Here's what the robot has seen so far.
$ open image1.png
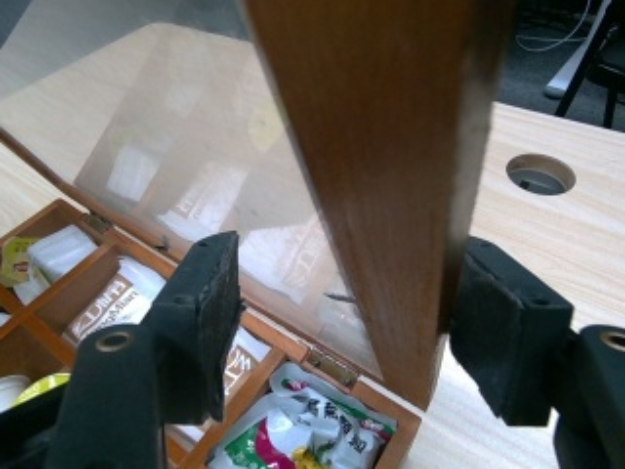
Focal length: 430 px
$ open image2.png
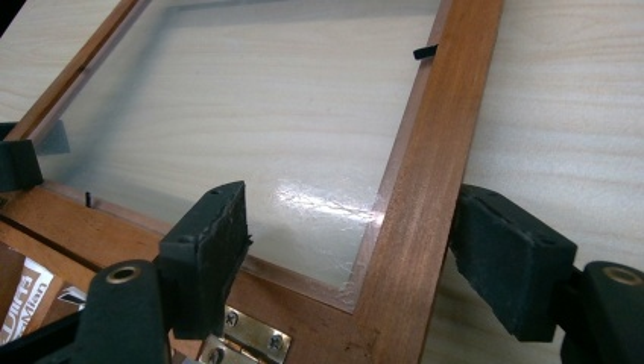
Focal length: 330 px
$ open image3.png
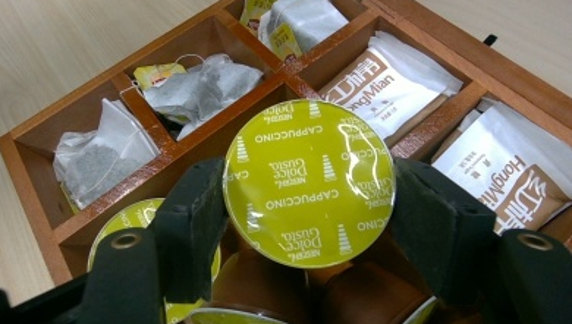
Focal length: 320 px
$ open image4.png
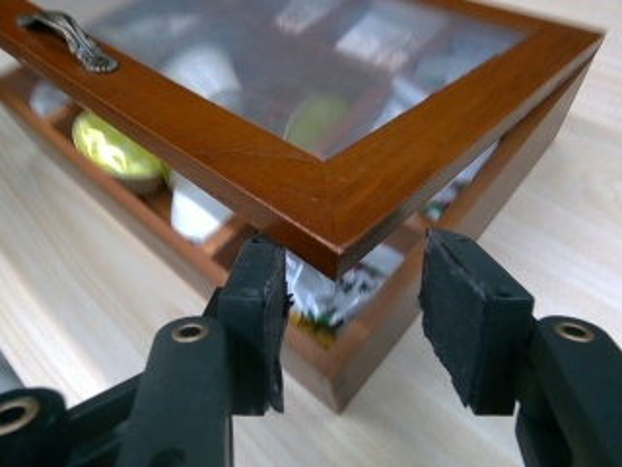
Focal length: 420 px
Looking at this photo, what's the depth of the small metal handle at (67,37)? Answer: About 18.7 centimeters.
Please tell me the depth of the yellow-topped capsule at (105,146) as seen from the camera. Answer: About 20.8 centimeters.
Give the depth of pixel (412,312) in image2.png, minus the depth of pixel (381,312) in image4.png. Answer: -6.3 centimeters.
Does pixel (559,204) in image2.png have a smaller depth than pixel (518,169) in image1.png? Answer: Yes.
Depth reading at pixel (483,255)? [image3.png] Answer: About 6.9 centimeters.
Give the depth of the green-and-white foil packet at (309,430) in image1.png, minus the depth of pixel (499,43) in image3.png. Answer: -3.7 centimeters.
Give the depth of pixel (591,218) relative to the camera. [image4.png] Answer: About 20.4 centimeters.
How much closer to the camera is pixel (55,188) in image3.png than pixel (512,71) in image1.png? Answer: 143.5 centimeters.
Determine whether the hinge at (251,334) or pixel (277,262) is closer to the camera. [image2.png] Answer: The hinge at (251,334).
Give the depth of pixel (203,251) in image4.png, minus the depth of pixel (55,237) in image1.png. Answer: -10.4 centimeters.
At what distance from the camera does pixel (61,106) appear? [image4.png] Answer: About 22.4 centimeters.
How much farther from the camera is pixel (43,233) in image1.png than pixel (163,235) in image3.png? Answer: 20.1 centimeters.
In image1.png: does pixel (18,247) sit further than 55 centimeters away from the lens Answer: No.
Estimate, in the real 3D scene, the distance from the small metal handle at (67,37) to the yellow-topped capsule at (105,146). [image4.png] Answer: About 4.9 centimeters.
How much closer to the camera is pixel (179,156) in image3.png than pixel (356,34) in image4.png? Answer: 8.7 centimeters.
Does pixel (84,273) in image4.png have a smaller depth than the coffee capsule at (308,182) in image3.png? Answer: No.
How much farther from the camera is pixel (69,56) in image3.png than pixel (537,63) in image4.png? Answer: 5.7 centimeters.
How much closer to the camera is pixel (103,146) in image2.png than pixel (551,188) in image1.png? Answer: 9.1 centimeters.
